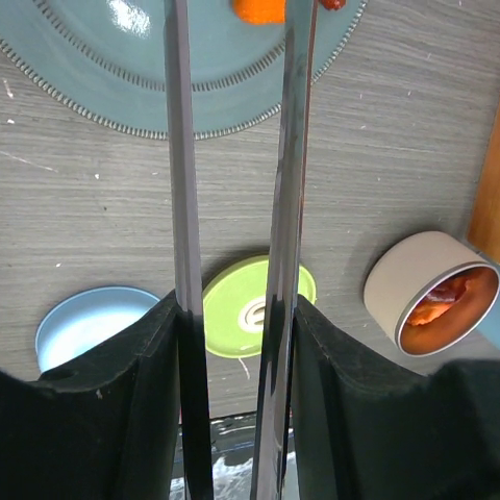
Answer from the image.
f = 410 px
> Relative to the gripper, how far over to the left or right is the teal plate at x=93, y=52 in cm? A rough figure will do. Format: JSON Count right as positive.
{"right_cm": -7}
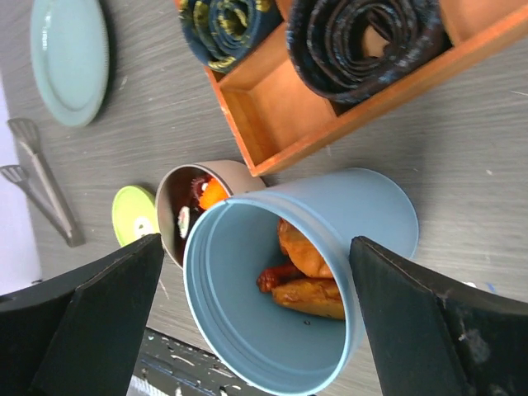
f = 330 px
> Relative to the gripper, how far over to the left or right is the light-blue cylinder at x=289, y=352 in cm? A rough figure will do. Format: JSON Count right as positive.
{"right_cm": 2}
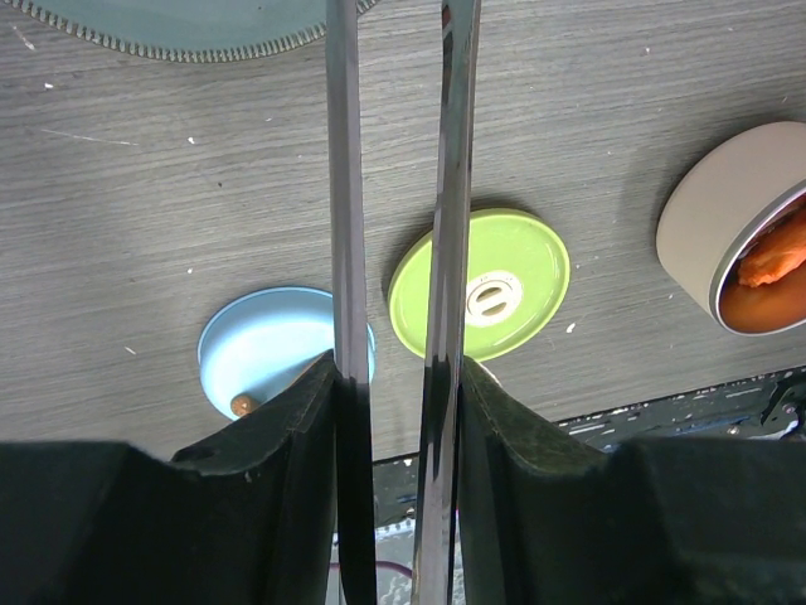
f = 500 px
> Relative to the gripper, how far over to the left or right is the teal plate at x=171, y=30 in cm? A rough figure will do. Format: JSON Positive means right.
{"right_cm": -8}
